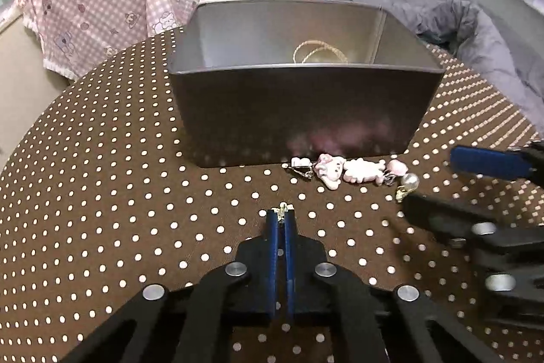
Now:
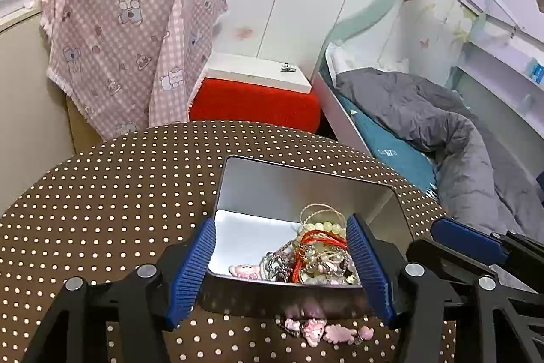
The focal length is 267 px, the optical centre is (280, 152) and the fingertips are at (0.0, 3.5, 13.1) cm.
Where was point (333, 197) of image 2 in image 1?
[324, 31]
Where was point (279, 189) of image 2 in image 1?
[261, 31]
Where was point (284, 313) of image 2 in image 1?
[291, 150]
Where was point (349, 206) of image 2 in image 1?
[345, 39]
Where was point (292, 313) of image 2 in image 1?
[299, 149]
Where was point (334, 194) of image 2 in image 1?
[324, 27]
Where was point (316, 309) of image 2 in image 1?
[327, 141]
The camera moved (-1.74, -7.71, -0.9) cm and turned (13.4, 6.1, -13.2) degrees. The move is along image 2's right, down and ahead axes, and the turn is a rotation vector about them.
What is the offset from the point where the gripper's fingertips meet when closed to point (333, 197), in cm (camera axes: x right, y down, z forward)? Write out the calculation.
Same point in image 1: (324, 31)
Lens distortion: too large to triangulate
Depth by eye ≈ 21.3 cm
Right of the camera = (x - centre x) · depth / focal length = (333 - 280) · 21.3 / 267 = 4.2 cm
Down from the camera = (y - centre y) · depth / focal length = (197 - 152) · 21.3 / 267 = 3.6 cm
From the fingertips = (right, down, depth) - fingertips = (4.2, 3.6, 21.3) - (0.0, 3.5, 13.1) = (4.2, 0.1, 8.2) cm
Is that point where the fingertips would close? no
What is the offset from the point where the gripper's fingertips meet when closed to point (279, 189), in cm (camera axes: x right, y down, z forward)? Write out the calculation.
Same point in image 1: (261, 31)
Lens distortion: too large to triangulate
Depth by eye ≈ 20.4 cm
Right of the camera = (x - centre x) · depth / focal length = (279 - 280) · 20.4 / 267 = -0.1 cm
Down from the camera = (y - centre y) · depth / focal length = (189 - 152) · 20.4 / 267 = 2.8 cm
From the fingertips = (right, down, depth) - fingertips = (-0.1, 2.8, 20.4) - (0.0, 3.5, 13.1) = (-0.1, -0.7, 7.3) cm
Is that point where the fingertips would close? no
